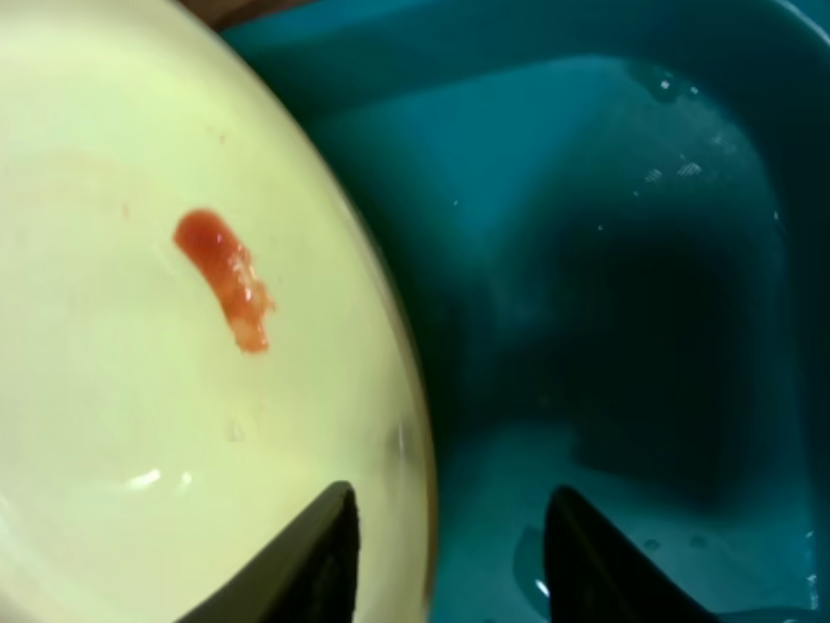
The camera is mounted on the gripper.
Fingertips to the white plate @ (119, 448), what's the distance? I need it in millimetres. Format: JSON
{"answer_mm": 86}
